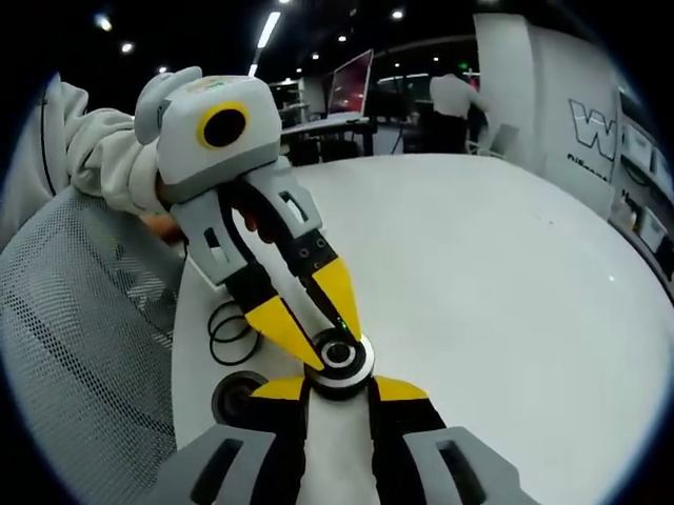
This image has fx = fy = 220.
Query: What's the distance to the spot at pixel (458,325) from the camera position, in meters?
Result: 0.150 meters.
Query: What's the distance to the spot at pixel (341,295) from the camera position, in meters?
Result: 0.122 meters.
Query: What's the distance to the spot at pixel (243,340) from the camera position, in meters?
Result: 0.150 meters.
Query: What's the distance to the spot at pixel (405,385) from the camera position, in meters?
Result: 0.087 meters.
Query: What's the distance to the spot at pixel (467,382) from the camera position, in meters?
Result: 0.114 meters.
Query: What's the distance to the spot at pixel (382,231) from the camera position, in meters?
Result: 0.255 meters.
